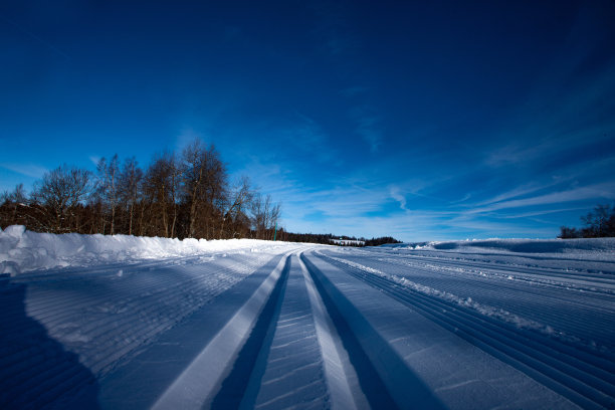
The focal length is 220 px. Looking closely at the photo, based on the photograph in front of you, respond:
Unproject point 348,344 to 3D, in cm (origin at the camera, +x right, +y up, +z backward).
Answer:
(39, -134, -212)

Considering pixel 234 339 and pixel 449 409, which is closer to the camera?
pixel 449 409

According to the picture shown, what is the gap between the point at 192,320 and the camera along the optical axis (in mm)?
2150

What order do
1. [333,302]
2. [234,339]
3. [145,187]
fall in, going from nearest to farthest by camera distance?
[234,339] < [333,302] < [145,187]

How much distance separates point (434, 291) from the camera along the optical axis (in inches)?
152

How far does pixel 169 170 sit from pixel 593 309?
2160 centimetres

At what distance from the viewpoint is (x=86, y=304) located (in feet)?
6.83

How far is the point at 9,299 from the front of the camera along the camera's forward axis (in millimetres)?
1895

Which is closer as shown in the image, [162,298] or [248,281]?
[162,298]

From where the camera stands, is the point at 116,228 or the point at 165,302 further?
the point at 116,228

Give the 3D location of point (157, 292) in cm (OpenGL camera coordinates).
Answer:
(-188, -110, -274)

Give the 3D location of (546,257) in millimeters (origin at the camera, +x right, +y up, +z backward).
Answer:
(10773, -2381, -9898)

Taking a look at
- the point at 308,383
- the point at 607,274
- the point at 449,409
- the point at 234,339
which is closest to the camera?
the point at 449,409

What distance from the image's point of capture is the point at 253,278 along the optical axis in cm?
452

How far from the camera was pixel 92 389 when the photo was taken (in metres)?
1.16

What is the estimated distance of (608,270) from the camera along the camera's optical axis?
636 centimetres

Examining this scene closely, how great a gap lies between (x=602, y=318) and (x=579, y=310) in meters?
0.30

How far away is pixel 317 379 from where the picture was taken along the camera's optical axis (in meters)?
1.44

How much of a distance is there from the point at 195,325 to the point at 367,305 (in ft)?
6.87

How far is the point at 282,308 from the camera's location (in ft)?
9.50

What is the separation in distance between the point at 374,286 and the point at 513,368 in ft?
8.85

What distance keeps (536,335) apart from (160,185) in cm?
2117

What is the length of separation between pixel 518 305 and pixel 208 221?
69.3ft
